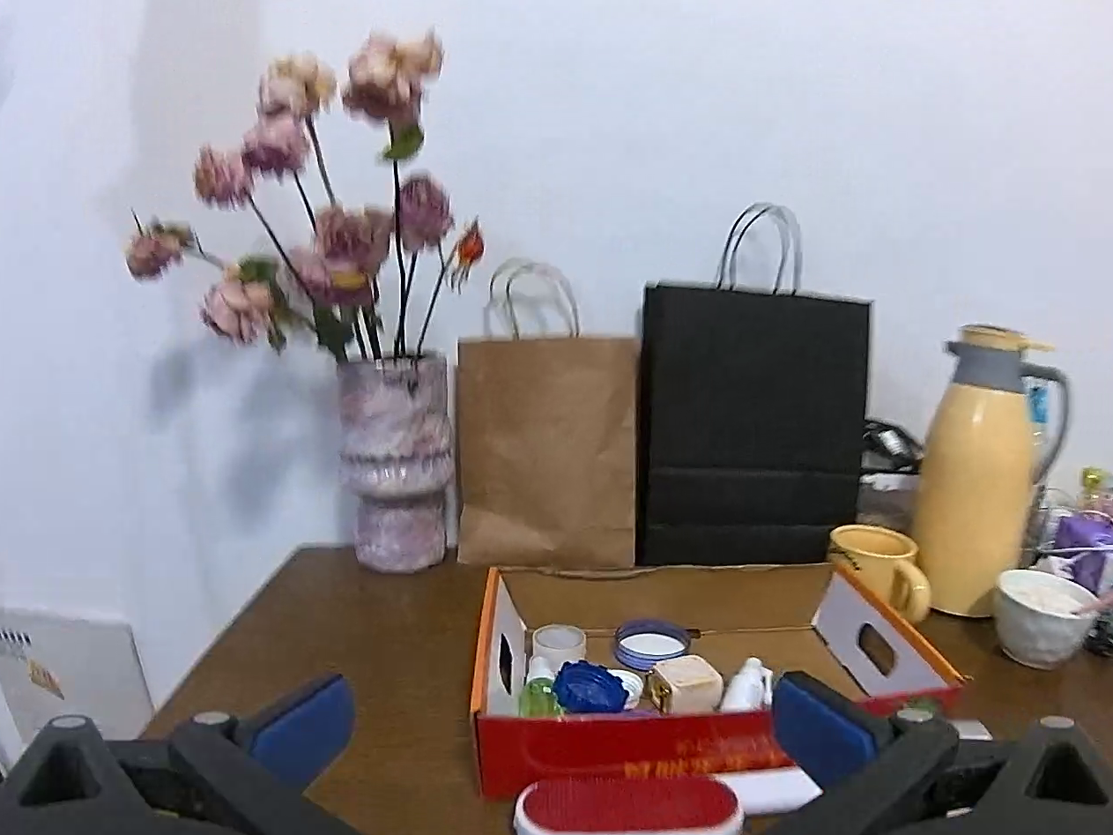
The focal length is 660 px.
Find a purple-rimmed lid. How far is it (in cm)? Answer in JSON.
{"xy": [644, 642], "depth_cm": 56.9}
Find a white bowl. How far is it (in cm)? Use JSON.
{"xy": [1035, 634], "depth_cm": 49.2}
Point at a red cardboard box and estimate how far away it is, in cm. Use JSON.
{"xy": [805, 618], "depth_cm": 59.9}
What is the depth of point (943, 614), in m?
0.633
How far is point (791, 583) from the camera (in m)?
0.588
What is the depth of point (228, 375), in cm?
77.0
